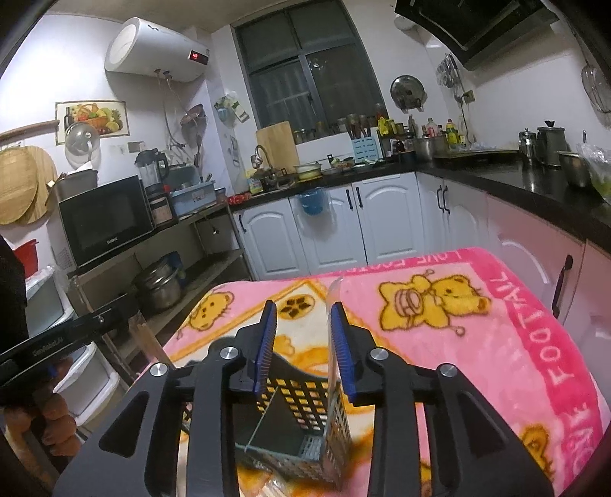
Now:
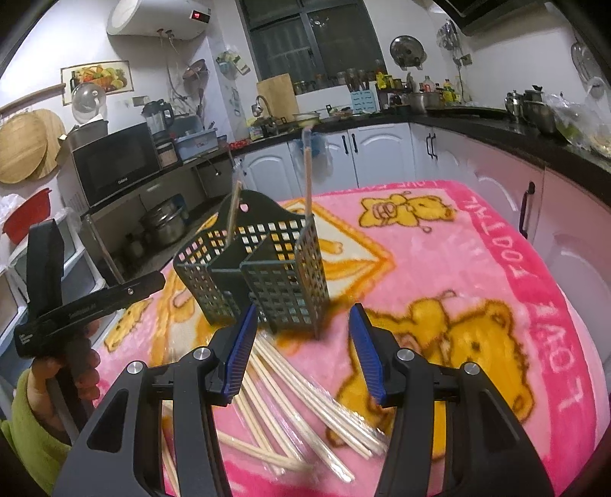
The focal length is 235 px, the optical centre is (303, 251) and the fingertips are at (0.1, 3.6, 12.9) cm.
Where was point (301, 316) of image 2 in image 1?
[321, 478]
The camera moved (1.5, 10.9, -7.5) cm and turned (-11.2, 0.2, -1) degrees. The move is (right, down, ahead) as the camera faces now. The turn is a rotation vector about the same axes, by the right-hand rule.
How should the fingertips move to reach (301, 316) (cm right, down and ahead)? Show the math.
Same point in image 1: (321, 478)
Lens distortion: too large to triangulate
Depth by eye ≈ 25.4 cm
Right of the camera ≈ -0.2 cm
Down from the camera ≈ 7.3 cm
From the fingertips = (right, down, depth) - fingertips = (-0.2, 7.3, 25.4) - (0.1, 3.6, 12.9) = (-0.3, 3.7, 12.5) cm
Between the fingers? no
